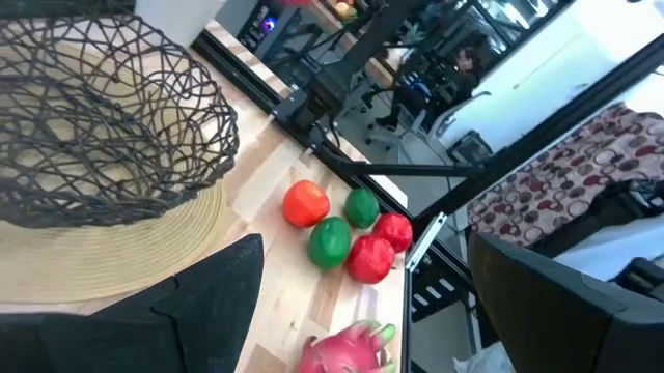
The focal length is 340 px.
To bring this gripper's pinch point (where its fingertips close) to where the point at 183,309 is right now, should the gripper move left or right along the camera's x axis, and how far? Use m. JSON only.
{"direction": "left", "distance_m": 0.038}

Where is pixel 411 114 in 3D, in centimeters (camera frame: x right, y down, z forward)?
(80.0, -80.0, 353.0)

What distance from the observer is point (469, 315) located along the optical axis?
2693 mm

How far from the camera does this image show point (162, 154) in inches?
17.89

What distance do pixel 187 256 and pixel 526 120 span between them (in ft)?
18.304

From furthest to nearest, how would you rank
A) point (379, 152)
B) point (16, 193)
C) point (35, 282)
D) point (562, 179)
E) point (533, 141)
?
point (379, 152)
point (562, 179)
point (533, 141)
point (35, 282)
point (16, 193)

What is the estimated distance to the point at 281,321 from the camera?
432 millimetres

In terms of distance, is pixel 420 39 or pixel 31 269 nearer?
pixel 31 269

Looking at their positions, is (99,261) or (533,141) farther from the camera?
(533,141)

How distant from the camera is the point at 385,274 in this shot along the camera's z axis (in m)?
0.559

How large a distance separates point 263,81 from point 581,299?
794 mm

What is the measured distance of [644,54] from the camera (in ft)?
1.836

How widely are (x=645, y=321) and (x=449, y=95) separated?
204.4 cm

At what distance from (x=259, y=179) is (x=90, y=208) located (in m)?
0.320

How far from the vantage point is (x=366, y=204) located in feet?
2.186

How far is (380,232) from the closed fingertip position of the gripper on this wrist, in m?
0.562

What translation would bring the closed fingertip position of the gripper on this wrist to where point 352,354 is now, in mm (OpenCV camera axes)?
(8, 158, 251)

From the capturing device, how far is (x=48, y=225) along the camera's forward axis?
0.284 m

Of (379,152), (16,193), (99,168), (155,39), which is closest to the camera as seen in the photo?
(16,193)

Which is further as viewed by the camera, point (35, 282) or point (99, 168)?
point (99, 168)

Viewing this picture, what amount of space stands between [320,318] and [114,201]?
0.318 metres

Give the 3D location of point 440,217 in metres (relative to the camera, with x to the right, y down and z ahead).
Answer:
(0.241, 0.061, 0.770)

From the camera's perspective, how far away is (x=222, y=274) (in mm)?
77

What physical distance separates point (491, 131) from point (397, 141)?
2.158 metres

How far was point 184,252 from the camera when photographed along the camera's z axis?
0.396 meters

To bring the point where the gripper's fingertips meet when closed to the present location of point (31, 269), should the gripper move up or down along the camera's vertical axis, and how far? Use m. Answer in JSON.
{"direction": "down", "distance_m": 0.050}

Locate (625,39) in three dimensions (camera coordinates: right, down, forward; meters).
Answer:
(3.673, -1.912, 4.219)
